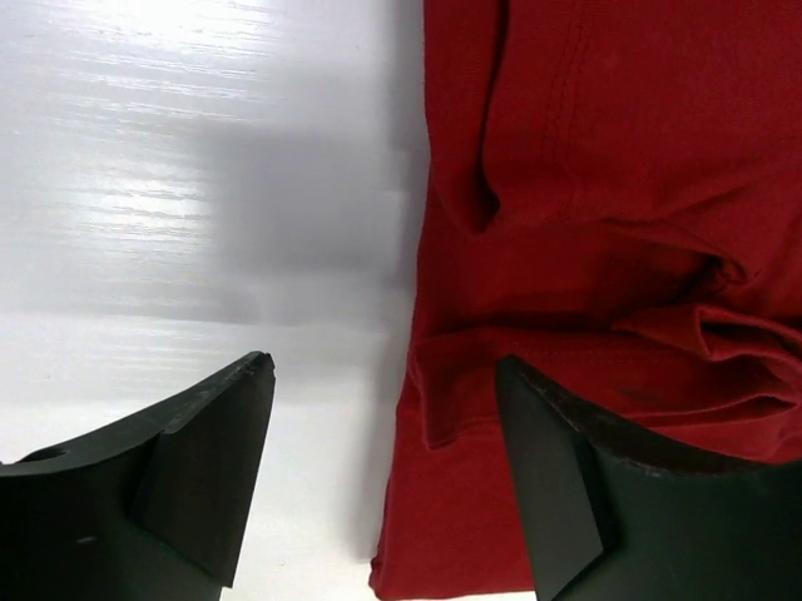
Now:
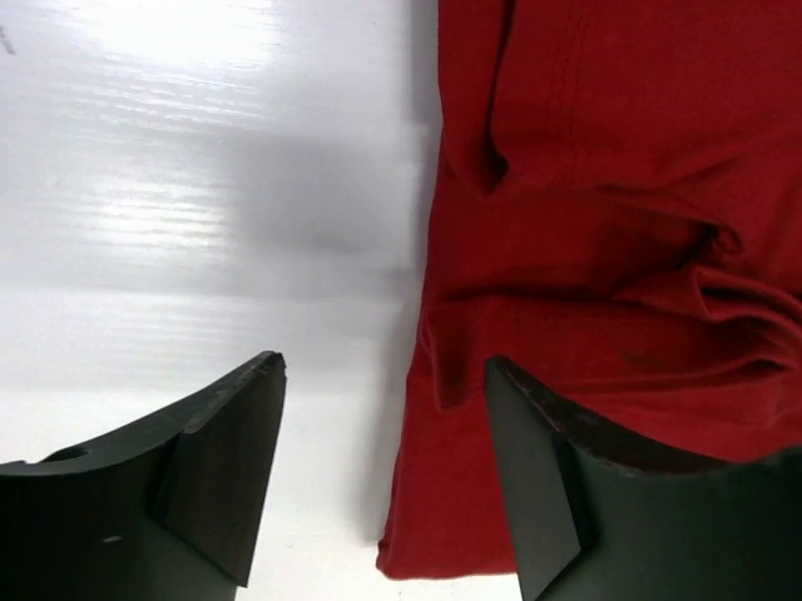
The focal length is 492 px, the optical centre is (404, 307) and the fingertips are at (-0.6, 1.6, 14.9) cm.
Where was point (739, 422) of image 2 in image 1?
[741, 453]
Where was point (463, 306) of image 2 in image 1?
[453, 338]
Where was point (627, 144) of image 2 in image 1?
[627, 179]
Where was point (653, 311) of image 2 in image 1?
[651, 343]
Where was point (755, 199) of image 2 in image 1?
[762, 227]
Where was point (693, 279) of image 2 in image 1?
[694, 317]
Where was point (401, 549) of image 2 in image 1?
[393, 572]
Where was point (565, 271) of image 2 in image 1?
[561, 298]
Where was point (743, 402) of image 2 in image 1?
[745, 435]
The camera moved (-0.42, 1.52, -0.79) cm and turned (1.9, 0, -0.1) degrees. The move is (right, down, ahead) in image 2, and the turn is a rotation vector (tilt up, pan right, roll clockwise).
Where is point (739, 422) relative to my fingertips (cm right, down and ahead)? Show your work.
Match in image 1: (741, 453)
Lens distortion: small
With the camera's turn undone = (741, 453) rotated by (-1.9, 0, 0.1) degrees = (744, 472)
Parallax in y = 472 - 422 = 50 px
Pixels from centre = 472 - 307 = 165 px
Depth = (focal length * move down - pixels from centre * move ahead) / parallax = (492 * 1.52 - 165 * (-0.79)) / 50 = (747.84 - (-130.35)) / 50 = 878.19 / 50 = 17.6 cm
Right of the camera: about 12.2 cm
Down from the camera: about 4.2 cm
Offset = (right, down, depth) - fingertips = (12.2, 4.2, 17.6) - (-0.6, 1.6, 14.9) = (12.8, 2.6, 2.7) cm
Between the fingers? no
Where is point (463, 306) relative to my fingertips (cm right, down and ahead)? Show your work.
Match in image 1: (453, 338)
Lens distortion: small
With the camera's turn undone = (453, 338) rotated by (-1.9, 0, 0.1) degrees = (453, 355)
Parallax in y = 355 - 306 = 49 px
Pixels from centre = 355 - 307 = 48 px
Depth = (focal length * move down - pixels from centre * move ahead) / parallax = (492 * 1.52 - 48 * (-0.79)) / 49 = (747.84 - (-37.92)) / 49 = 785.76 / 49 = 16.0 cm
Right of the camera = (x - centre x) * depth / focal length = (463 - 404) * 16.0 / 492 = 1.9 cm
Down from the camera = (y - centre y) * depth / focal length = (306 - 307) * 16.0 / 492 = 0.0 cm
Offset = (right, down, depth) - fingertips = (1.9, 0.0, 16.0) - (-0.6, 1.6, 14.9) = (2.5, -1.6, 1.1) cm
Between the fingers? no
